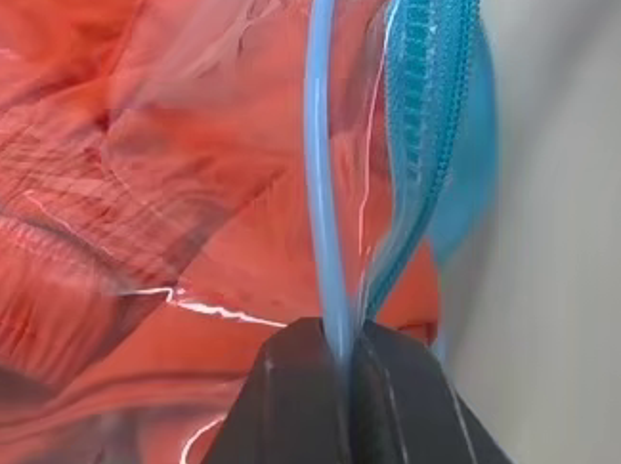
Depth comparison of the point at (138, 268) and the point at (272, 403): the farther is the point at (138, 268).
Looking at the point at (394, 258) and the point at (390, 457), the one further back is the point at (394, 258).
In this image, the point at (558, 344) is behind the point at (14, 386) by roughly 3.8cm.
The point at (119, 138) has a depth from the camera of 16.0cm.
